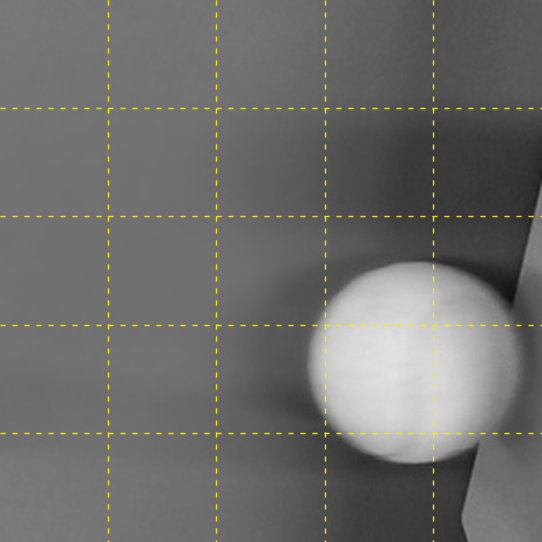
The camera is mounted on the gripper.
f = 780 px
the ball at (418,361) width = 2.7 inches.
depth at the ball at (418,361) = 9.4 inches.
